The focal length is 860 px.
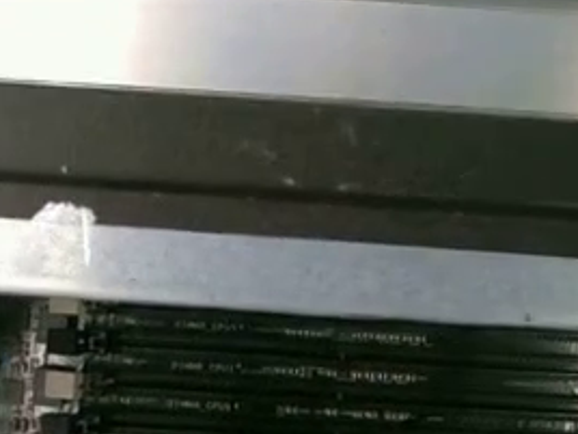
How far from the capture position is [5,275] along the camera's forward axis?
0.247 ft

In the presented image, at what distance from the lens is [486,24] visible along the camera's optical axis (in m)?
0.260

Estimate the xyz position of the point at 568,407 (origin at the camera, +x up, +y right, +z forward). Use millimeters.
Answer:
(-49, 72, 221)

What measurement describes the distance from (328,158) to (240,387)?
0.155 m

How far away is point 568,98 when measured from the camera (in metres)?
0.257

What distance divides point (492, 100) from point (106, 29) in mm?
117

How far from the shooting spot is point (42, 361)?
0.221 metres

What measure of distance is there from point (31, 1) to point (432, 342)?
152 mm

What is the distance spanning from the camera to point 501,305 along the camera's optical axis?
0.076 m

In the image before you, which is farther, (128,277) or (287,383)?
(287,383)

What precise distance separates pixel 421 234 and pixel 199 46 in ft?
0.625

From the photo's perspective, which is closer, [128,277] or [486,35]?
[128,277]

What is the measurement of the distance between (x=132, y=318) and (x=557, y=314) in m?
0.159

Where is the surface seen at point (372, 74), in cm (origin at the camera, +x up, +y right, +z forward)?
(4.2, 2.5, 25.7)

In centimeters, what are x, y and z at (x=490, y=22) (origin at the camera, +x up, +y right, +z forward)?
(5.9, 6.1, 26.0)

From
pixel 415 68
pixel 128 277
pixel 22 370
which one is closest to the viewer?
pixel 128 277

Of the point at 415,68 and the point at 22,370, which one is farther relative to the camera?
the point at 415,68

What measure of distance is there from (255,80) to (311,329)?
0.257 feet

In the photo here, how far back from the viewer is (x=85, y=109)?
2.95 inches

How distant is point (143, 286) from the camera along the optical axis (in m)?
0.076

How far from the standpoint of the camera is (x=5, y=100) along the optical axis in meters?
0.075

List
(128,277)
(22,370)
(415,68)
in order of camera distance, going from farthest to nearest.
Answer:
(415,68) → (22,370) → (128,277)

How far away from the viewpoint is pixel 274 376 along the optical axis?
0.222 m
